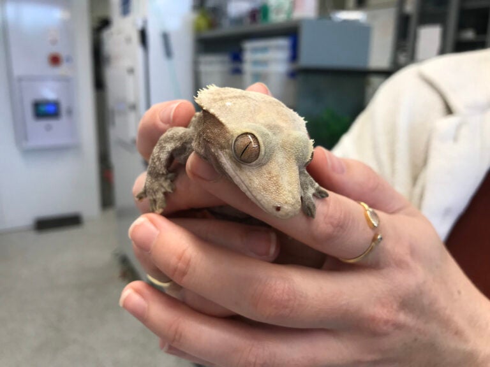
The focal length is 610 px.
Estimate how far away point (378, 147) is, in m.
0.298
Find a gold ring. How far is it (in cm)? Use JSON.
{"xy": [376, 237], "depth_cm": 20.1}
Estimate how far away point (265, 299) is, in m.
0.195
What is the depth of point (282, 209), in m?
0.178
